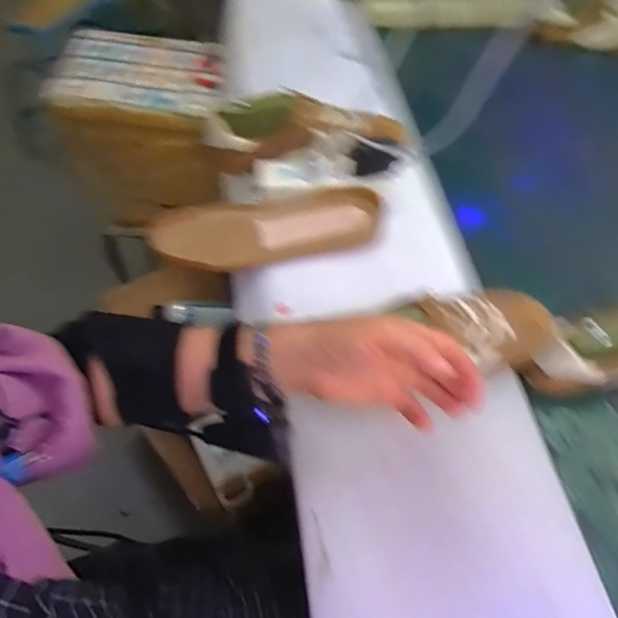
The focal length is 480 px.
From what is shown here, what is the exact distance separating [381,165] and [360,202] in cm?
6.5

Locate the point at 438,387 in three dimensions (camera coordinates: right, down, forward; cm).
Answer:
(10.0, 6.1, 37.3)

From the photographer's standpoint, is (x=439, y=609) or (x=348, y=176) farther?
(x=348, y=176)

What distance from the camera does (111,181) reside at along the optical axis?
1055 mm

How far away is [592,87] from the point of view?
104.9 cm

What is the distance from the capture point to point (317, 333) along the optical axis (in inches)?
13.72

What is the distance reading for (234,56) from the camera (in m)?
0.953

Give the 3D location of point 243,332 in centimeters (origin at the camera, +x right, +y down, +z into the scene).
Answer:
(-4.8, 1.7, 35.6)

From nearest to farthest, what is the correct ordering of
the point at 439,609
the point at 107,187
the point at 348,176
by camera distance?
1. the point at 439,609
2. the point at 348,176
3. the point at 107,187

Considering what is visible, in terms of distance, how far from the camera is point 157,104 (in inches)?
35.51

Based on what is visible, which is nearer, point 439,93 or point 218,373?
point 218,373

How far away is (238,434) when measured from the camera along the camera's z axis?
15.18 inches

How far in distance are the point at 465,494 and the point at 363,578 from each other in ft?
0.399

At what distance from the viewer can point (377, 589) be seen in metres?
0.438

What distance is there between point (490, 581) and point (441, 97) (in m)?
0.941

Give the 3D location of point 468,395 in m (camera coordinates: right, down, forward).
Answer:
(0.124, 0.068, 0.377)

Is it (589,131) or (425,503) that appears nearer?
(425,503)

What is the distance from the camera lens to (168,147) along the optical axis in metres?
0.969

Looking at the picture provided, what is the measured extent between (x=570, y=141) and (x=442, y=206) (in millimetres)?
612

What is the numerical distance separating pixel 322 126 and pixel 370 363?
38.8 cm

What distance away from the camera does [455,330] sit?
441mm

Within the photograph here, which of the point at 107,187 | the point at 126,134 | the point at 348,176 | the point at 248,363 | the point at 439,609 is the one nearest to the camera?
the point at 248,363

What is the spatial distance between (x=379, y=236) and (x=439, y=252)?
20.3 cm
